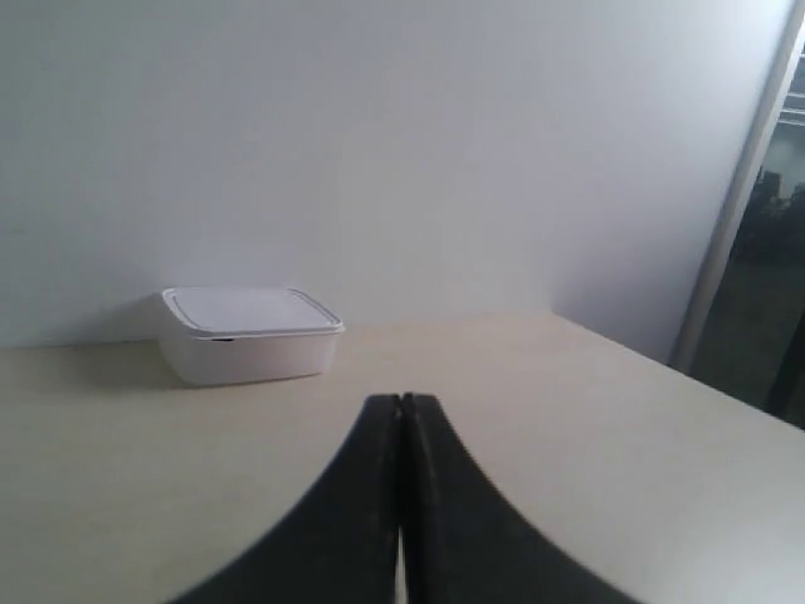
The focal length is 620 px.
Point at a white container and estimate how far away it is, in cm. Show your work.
Pixel: (222, 334)
Edge pixels: (159, 336), (336, 336)
Span in pixels = 336 - 159 = 177 px
Real span ≈ 19.1 cm
Depth = focal length * real span / span in pixels = 620 * 19.1 / 177 = 66.9 cm
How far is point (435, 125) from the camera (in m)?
0.851
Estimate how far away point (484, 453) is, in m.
0.614
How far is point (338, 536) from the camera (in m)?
0.070
